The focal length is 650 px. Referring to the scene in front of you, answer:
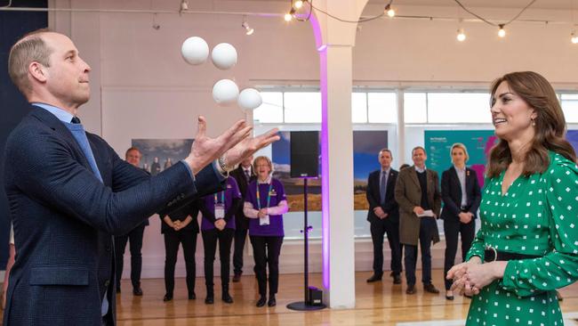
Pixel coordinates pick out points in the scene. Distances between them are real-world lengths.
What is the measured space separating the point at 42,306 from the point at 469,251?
1.65m

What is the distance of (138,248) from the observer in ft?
28.1

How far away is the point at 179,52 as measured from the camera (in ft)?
32.7

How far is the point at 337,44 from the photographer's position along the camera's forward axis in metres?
7.14

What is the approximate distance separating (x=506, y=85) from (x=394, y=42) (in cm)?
821

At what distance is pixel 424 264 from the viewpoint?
27.6ft

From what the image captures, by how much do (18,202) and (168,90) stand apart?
8282 mm

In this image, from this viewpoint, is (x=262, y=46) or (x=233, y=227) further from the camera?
(x=262, y=46)

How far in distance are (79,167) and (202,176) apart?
39cm

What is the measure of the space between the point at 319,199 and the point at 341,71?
3.79m

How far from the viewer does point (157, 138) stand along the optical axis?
9992mm

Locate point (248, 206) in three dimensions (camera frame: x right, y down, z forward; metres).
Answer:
(-0.49, 0.52, 7.85)

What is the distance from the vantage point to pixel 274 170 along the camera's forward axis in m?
10.6

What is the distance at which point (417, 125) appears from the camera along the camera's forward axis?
11.0 meters

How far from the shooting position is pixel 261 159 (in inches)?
314

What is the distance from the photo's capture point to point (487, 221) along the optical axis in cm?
251

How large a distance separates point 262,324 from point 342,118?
7.84ft

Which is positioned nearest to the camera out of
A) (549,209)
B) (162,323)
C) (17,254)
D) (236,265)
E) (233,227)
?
(17,254)

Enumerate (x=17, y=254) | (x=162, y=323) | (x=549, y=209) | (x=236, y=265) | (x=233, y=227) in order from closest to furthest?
1. (x=17, y=254)
2. (x=549, y=209)
3. (x=162, y=323)
4. (x=233, y=227)
5. (x=236, y=265)

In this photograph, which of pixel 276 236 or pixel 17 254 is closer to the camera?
pixel 17 254

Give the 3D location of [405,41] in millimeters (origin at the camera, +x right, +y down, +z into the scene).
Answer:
(1896, -1983, 10555)

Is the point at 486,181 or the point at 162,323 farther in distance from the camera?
the point at 162,323

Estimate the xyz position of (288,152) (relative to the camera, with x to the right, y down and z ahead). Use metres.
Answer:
(-0.01, -0.17, 10.64)
